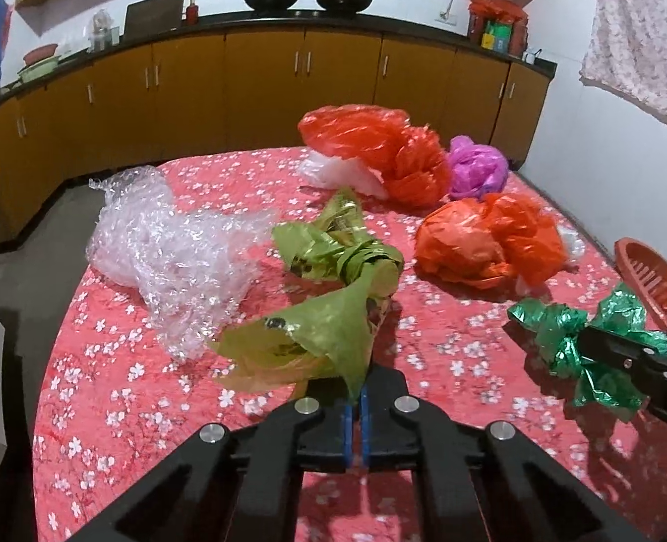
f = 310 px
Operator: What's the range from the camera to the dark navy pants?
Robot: The camera can't see the dark navy pants from here.
Operator: Estimate depth: the point at x=247, y=82.
Robot: 123.5 cm
Operator: I need to know if the dark green bag is closer than 7 cm to the camera. Write 1 for yes and 0 for no.
Robot: 0
Operator: If you stretched a string from the red floral bedspread at x=111, y=392 straight to the point at x=463, y=130, how long would it be?
Robot: 190.8 cm
Operator: Give a pixel on a yellow-green bag, and its distance along the optical axis in cm.
Robot: x=304, y=337, 7.8 cm
Operator: How far away from the viewer does the purple bag sit?
Robot: 28.4 cm
Operator: What distance is the point at x=529, y=111 from the camera at?
Robot: 146.4 cm
